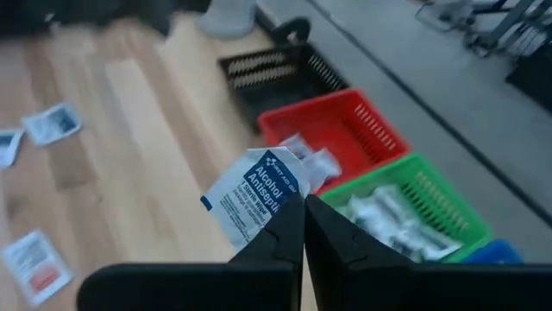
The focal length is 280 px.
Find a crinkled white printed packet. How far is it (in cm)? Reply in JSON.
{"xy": [244, 199], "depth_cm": 11.7}
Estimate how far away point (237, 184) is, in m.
0.118
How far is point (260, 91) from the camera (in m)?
0.420
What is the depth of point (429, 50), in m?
2.225
